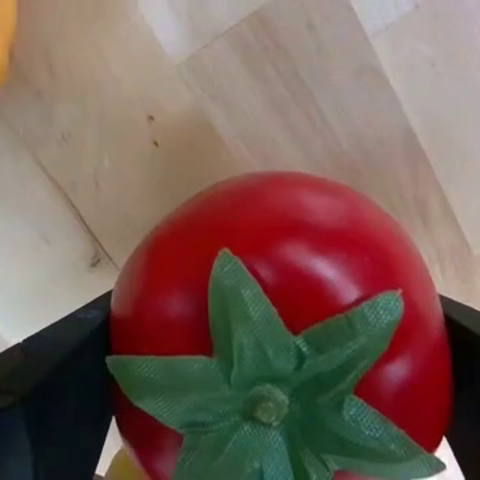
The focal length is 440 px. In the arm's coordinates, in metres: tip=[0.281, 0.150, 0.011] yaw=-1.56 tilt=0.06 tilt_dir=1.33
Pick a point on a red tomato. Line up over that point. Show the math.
Red tomato: pixel (280, 320)
Where the gripper would land: (281, 312)
Error right in the image ≈ -0.002 m
Error up in the image ≈ 0.019 m
Image right, in the arm's axes = (cos(yaw), sin(yaw)) = (cos(-1.56), sin(-1.56)) = (0.011, -1.000)
Image up, in the arm's axes = (-sin(yaw), cos(yaw)) = (1.000, 0.011)
Move = error right * image right + error up * image up = -0.002 * (0.011, -1.000) + 0.019 * (1.000, 0.011) = (0.019, 0.002) m
Goal = tip + move = (0.281, 0.150) + (0.019, 0.002) = (0.300, 0.152) m
Length of the move = sqrt(0.019^2 + 0.002^2) = 0.019 m
Already lined up (within 0.02 m)? 0.019 < 0.02, so yes
